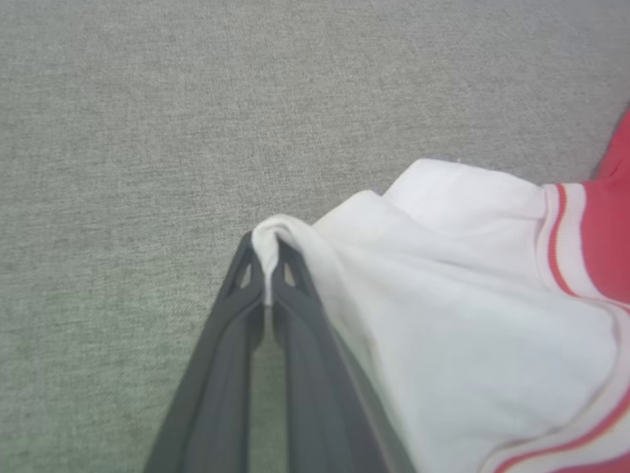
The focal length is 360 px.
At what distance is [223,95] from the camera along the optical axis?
6.31 inches

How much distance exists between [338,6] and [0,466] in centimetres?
25.5

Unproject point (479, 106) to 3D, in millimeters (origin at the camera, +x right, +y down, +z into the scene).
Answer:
(81, -65, 179)

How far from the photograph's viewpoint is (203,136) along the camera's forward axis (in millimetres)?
148

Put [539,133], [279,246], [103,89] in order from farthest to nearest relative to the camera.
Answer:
[539,133], [103,89], [279,246]

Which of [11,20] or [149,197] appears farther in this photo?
[11,20]

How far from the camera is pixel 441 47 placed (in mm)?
196

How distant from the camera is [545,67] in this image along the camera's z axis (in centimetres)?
20.1

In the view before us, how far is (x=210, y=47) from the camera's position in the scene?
0.570 feet

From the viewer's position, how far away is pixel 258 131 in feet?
0.51

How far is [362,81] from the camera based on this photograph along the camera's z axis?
0.577ft

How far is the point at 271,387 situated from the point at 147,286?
5.4 centimetres

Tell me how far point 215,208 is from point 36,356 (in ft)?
0.25

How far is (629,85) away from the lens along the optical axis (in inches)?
8.09

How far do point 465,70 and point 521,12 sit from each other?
0.276ft

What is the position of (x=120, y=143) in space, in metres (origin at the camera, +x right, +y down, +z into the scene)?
(-0.082, -0.039, 0.141)

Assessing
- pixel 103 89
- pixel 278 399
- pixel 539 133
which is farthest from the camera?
pixel 539 133

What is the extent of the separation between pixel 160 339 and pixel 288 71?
5.35 inches

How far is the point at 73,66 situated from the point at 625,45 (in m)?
0.32

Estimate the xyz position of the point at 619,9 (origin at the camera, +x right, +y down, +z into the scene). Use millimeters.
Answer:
(215, -159, 247)

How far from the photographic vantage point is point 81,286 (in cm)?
11.6

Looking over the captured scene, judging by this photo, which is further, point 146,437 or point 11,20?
point 11,20

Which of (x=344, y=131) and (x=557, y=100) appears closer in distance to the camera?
(x=344, y=131)
